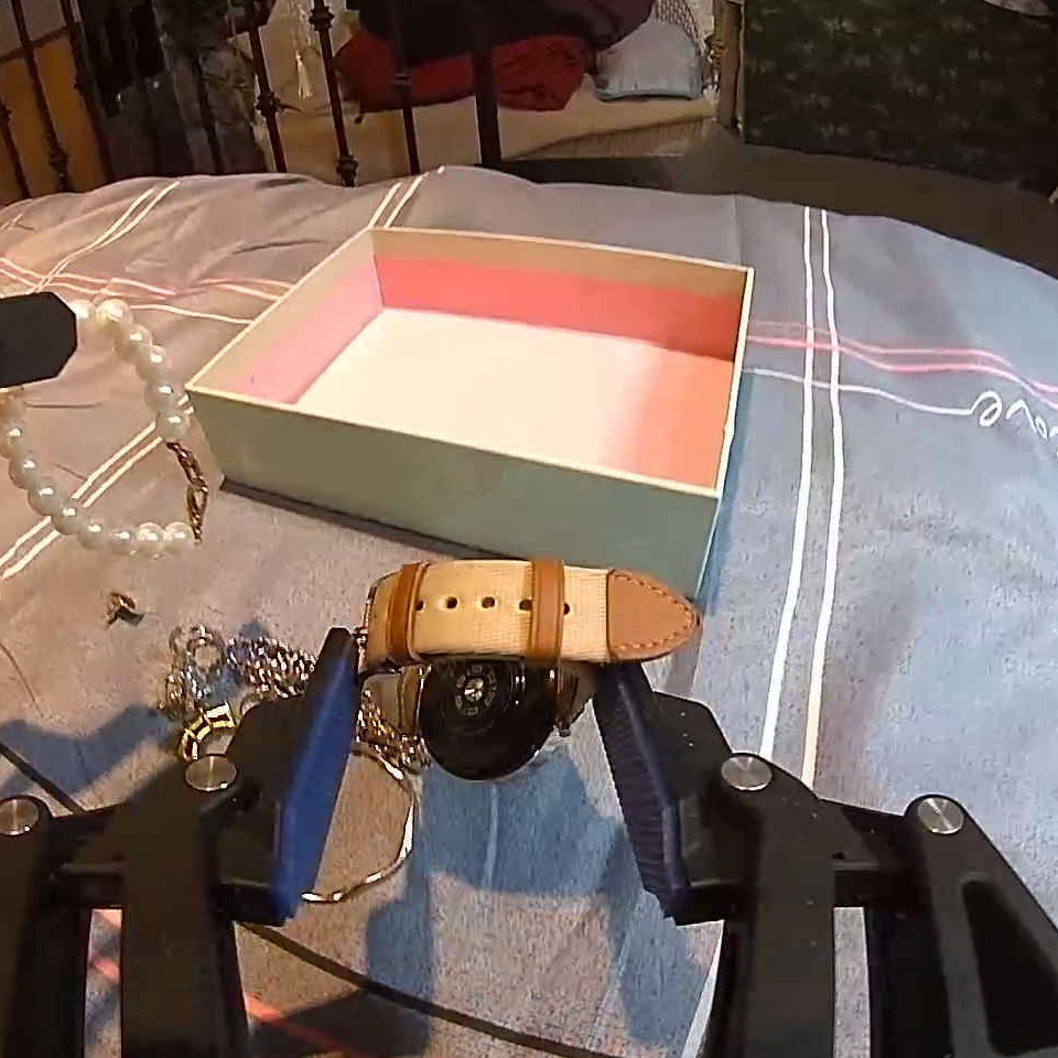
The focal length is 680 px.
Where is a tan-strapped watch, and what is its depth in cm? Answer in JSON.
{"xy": [538, 611], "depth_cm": 10.3}
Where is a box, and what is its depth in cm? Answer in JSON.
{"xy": [519, 397], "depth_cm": 30.1}
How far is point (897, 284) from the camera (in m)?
0.34
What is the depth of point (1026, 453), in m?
0.23
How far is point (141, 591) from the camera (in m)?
0.23
